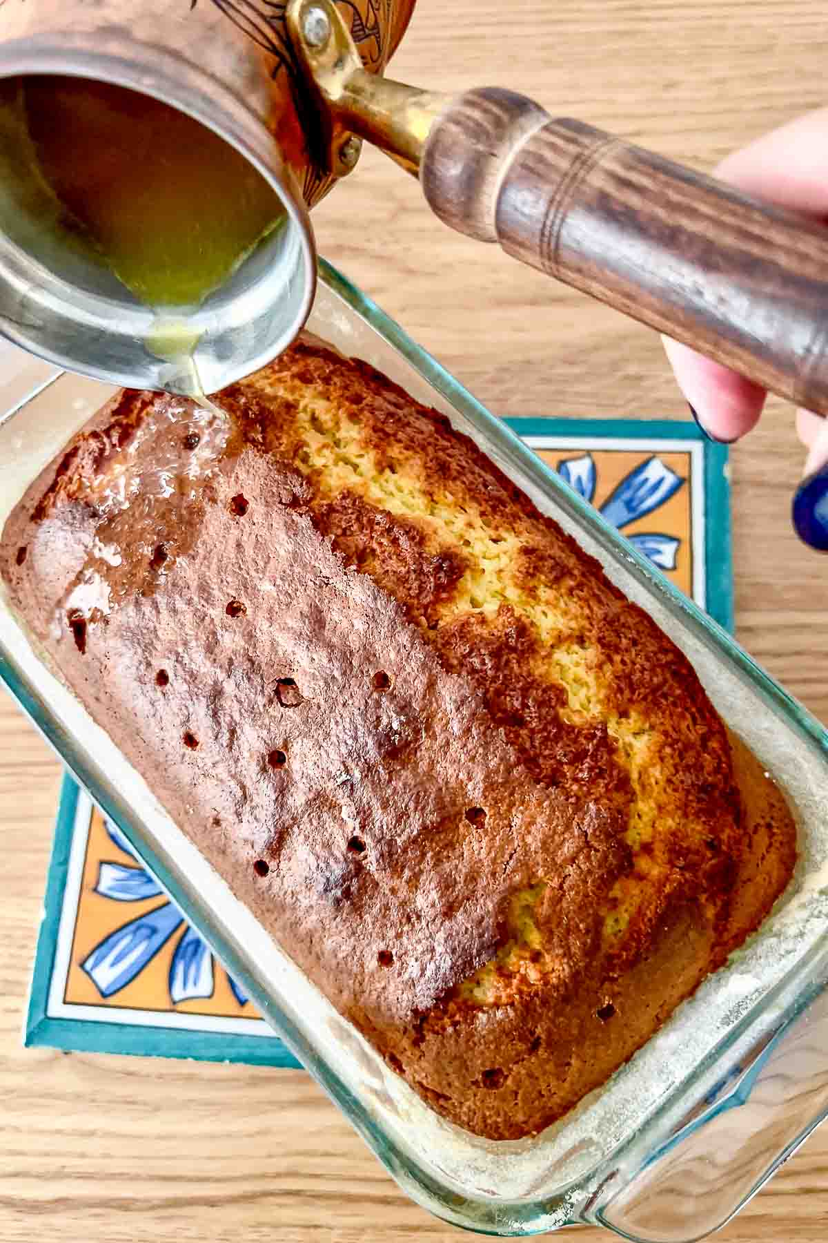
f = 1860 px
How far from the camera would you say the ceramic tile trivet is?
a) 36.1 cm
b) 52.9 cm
b) 52.9 cm
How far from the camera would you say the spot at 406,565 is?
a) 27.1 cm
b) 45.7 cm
b) 45.7 cm
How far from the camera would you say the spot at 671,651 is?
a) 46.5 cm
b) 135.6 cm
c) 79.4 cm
a) 46.5 cm
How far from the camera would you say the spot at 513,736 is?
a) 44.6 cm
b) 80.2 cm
a) 44.6 cm
